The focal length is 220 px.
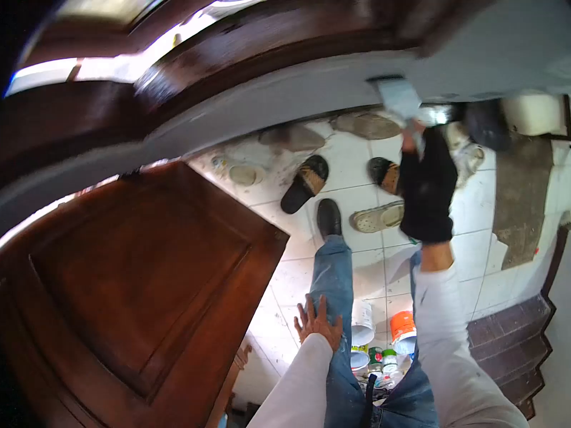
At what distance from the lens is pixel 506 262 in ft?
2.42

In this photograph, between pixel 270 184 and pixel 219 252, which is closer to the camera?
pixel 219 252

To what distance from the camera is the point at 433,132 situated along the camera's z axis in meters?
0.67

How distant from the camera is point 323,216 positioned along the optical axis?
3.007ft

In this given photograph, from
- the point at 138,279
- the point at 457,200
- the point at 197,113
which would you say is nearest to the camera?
the point at 197,113

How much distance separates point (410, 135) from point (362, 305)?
0.96 metres

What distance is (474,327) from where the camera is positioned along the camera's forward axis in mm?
864

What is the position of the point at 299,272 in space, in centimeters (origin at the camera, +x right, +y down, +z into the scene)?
(6.7, 30.1, 109.6)

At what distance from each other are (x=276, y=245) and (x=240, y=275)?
0.786 ft

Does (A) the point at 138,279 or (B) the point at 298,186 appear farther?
(B) the point at 298,186

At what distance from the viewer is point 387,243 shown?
0.90 m

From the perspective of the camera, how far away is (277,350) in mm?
1373

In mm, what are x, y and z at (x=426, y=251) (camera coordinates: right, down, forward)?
(211, 56, 279)

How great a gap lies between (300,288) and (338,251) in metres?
0.42

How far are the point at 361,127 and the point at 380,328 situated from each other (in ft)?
4.00

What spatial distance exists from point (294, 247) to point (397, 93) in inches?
33.94

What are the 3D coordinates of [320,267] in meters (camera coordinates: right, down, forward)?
(0.129, 0.200, 0.794)

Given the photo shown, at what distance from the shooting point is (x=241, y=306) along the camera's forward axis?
484 mm

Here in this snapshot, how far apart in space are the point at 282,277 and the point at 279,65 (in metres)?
1.03

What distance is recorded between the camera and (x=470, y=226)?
2.410 feet

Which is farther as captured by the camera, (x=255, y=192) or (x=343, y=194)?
(x=255, y=192)

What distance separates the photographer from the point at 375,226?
846mm

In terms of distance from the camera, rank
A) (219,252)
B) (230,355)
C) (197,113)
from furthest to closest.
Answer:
(219,252), (230,355), (197,113)
